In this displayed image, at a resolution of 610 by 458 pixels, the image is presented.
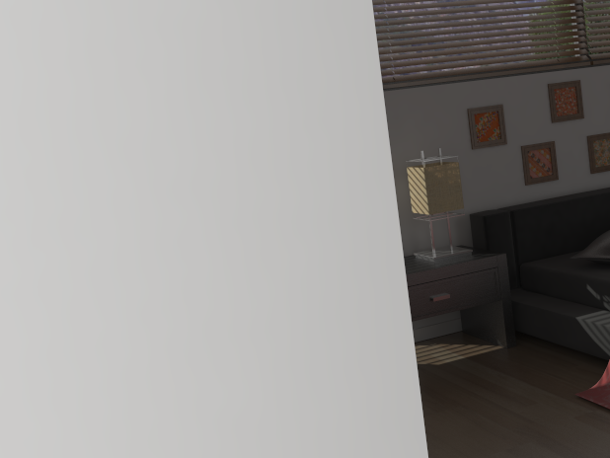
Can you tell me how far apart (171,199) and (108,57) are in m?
0.07

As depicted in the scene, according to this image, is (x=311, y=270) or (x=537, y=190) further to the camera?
(x=537, y=190)

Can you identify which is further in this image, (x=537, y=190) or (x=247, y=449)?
(x=537, y=190)

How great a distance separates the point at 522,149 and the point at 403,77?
27.7 inches

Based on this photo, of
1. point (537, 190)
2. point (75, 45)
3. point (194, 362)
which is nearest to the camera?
point (75, 45)

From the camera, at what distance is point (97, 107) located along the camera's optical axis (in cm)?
41

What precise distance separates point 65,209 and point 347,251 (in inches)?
5.6

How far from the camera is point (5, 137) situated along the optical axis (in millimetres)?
399

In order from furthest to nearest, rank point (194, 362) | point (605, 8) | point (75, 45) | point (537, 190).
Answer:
point (605, 8)
point (537, 190)
point (194, 362)
point (75, 45)

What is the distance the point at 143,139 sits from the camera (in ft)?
1.38

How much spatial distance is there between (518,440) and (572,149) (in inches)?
80.6

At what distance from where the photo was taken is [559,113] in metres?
4.37

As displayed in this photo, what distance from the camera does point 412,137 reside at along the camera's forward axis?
13.5 ft

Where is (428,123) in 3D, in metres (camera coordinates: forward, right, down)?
(4.13, 0.59, -0.50)

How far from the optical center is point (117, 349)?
422 millimetres

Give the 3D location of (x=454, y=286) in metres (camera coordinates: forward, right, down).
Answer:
(3.74, 0.64, 0.25)

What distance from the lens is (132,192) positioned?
1.37 feet

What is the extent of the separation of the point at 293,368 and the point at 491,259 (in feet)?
11.3

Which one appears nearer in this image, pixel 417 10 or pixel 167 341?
pixel 167 341

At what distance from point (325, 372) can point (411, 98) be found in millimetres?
3726

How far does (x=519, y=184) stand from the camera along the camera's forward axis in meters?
4.32

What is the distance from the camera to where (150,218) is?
0.42 m

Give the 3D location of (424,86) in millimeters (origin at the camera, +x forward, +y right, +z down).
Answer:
(4449, 617, -735)
